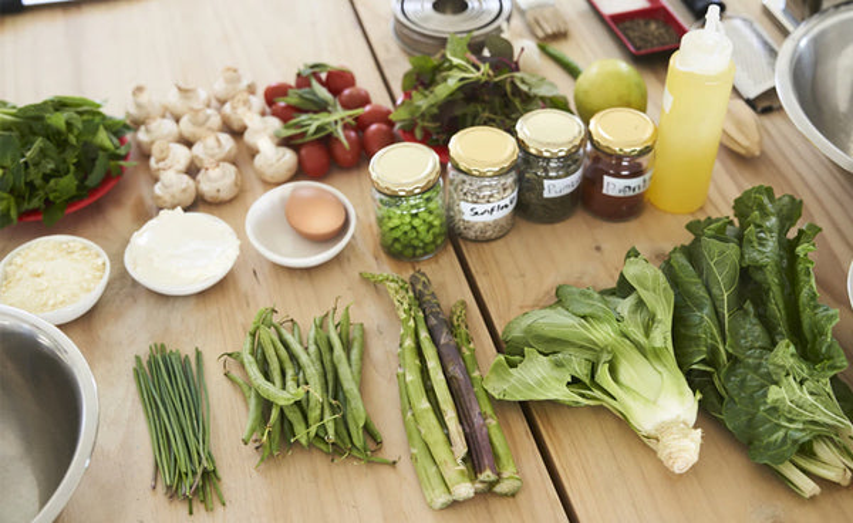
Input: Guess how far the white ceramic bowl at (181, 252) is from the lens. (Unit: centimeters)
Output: Close to 100.3 centimeters.
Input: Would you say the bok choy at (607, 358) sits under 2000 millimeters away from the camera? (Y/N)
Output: Y
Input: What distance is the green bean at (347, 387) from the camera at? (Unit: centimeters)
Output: 89.0 centimeters or so.
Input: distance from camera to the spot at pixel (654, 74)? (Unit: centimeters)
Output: Estimated at 118.7 centimeters.
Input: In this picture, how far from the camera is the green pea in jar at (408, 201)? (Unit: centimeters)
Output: Around 94.4 centimeters.
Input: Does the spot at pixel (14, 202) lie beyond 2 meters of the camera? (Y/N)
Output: N
